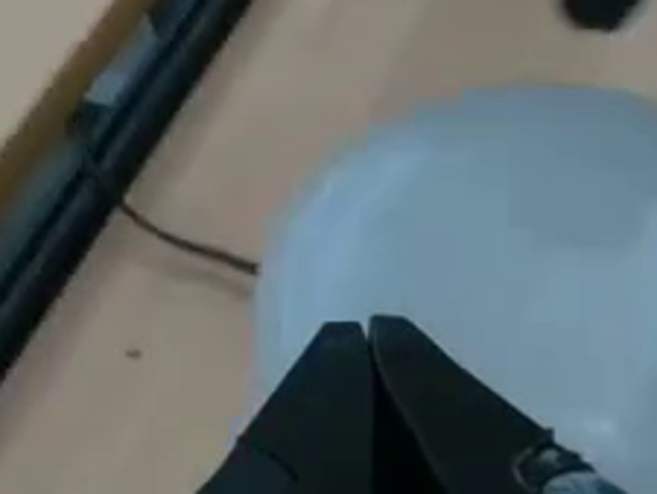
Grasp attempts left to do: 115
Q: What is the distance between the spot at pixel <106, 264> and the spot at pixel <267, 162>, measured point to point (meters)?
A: 0.081 meters
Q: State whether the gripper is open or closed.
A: The gripper is closed.
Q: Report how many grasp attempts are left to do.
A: There are 115 grasp attempts left to do.
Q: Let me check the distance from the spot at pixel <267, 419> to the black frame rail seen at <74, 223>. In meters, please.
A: 0.325 meters
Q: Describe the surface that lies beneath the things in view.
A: A light tan, wood-like surface
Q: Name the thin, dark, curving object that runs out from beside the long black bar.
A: A black cord
